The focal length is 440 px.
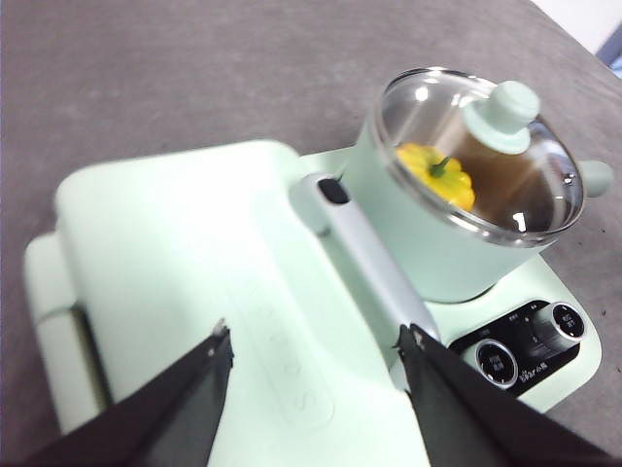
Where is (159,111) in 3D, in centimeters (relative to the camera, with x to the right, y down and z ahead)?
(-15.6, -12.1, 43.7)

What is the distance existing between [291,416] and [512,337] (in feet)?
0.621

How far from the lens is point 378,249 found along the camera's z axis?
0.257m

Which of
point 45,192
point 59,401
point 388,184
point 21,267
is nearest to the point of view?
point 59,401

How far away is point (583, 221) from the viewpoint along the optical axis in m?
0.536

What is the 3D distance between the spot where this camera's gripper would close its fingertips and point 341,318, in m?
0.142

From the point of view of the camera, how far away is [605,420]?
384mm

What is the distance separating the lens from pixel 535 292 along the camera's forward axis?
36.8 cm

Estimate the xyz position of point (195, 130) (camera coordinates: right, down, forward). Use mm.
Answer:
(-121, -102, 436)

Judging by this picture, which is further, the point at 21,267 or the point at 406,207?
the point at 21,267

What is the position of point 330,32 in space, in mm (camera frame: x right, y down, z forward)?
(17, -279, 614)

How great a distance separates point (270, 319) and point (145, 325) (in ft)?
0.217

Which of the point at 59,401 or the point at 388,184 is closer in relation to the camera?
the point at 59,401

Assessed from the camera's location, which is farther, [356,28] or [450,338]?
[356,28]

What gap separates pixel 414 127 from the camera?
35.8cm

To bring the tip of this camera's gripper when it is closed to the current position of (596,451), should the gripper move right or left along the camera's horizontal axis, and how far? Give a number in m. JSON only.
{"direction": "right", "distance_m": 0.041}

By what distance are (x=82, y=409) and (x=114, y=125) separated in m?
0.280

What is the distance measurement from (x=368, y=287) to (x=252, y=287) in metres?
0.068

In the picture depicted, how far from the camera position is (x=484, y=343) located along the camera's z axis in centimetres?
29.6

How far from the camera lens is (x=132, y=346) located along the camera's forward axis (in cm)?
22.3

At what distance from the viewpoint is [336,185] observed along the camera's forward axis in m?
0.271

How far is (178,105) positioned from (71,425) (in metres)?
0.327

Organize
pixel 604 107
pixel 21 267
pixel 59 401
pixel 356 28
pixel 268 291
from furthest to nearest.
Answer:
pixel 604 107 > pixel 356 28 > pixel 21 267 > pixel 268 291 > pixel 59 401

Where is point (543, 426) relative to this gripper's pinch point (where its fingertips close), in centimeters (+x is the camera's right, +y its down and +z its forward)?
(3.6, 0.2, -5.0)

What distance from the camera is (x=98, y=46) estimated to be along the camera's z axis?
46.6 centimetres

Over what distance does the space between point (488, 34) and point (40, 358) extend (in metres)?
0.783

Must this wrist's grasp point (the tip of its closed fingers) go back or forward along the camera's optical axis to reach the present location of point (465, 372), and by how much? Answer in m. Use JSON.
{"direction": "back", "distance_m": 0.031}
